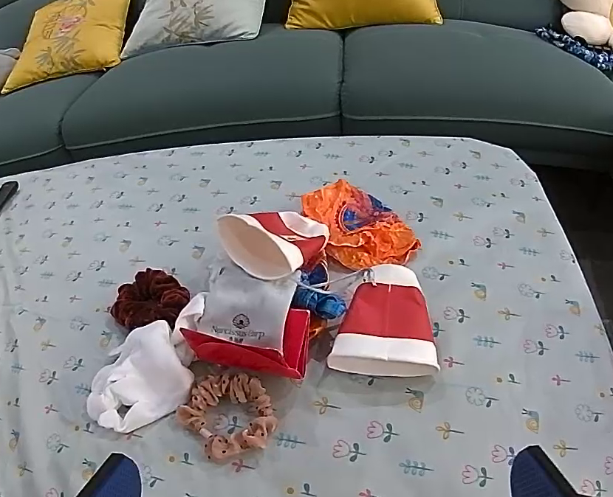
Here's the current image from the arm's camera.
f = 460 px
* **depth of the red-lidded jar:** not in frame
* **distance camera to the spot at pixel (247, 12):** 113.4 centimeters
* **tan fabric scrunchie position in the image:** (227, 411)
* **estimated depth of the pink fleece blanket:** no pink fleece blanket in view
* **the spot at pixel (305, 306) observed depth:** 38.1 centimeters
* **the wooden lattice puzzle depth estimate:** no wooden lattice puzzle visible
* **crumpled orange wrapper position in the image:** (356, 224)
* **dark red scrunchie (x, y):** (150, 296)
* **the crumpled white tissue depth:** 34.2 centimeters
